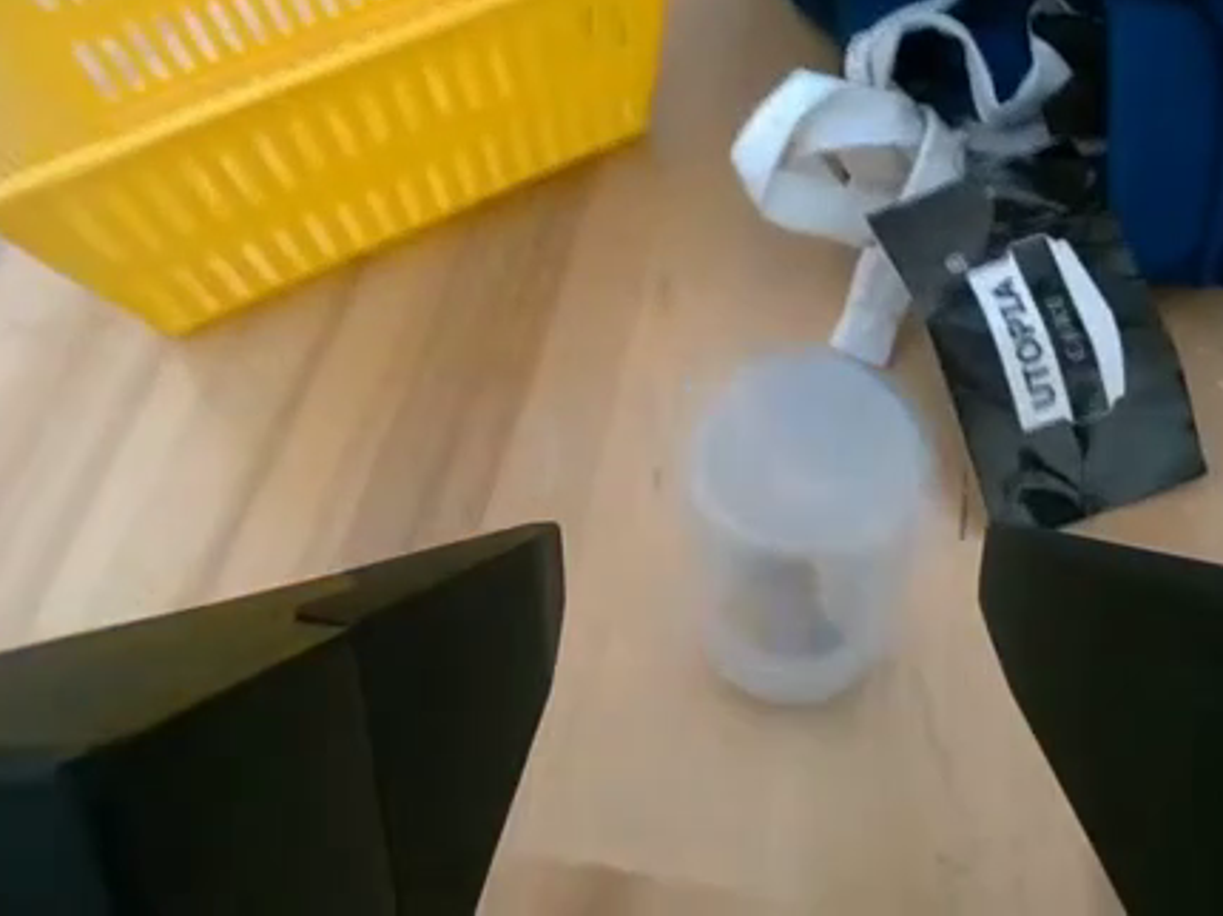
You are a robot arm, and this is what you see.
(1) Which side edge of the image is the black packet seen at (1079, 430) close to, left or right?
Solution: right
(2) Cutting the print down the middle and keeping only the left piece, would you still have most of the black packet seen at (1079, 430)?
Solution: no
